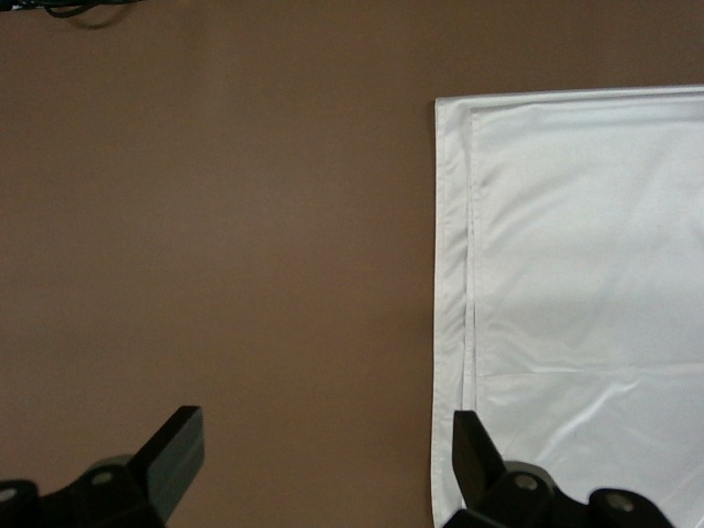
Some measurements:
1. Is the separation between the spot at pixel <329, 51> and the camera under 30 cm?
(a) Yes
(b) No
(b)
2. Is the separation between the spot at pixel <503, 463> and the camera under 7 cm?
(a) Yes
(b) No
(b)
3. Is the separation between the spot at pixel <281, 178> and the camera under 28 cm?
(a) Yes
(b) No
(b)
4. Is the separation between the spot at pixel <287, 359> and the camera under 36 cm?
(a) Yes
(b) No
(b)
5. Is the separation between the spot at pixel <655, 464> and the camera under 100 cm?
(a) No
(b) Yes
(b)
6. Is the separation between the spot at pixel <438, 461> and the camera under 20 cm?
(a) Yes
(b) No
(b)
